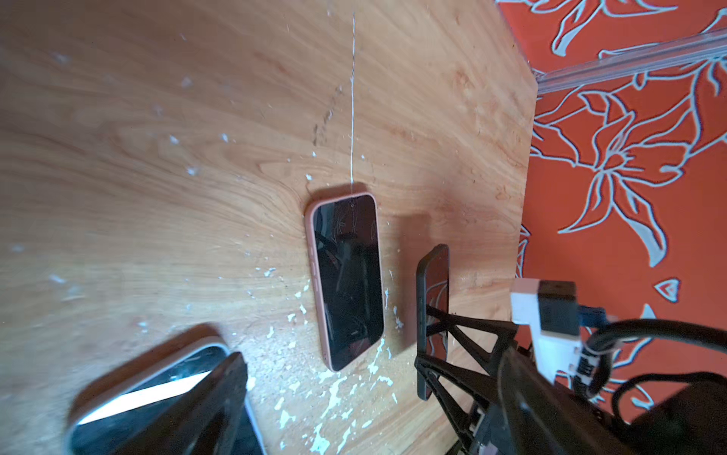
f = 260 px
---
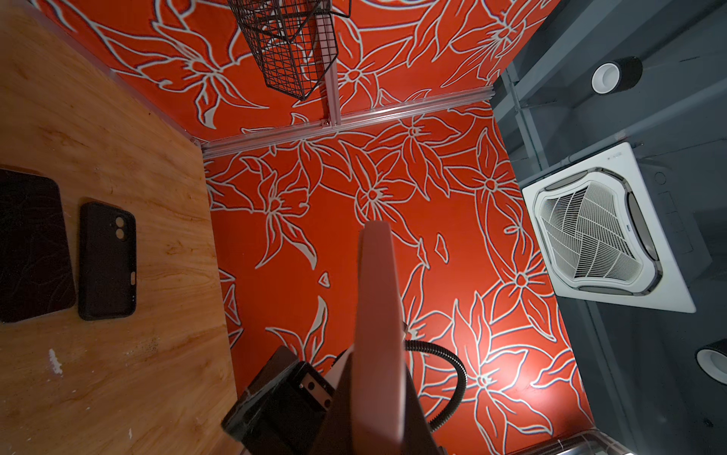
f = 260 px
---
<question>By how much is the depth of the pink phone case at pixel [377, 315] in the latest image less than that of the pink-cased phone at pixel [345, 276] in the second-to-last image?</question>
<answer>16.3 cm</answer>
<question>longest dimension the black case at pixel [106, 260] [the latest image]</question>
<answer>15.3 cm</answer>
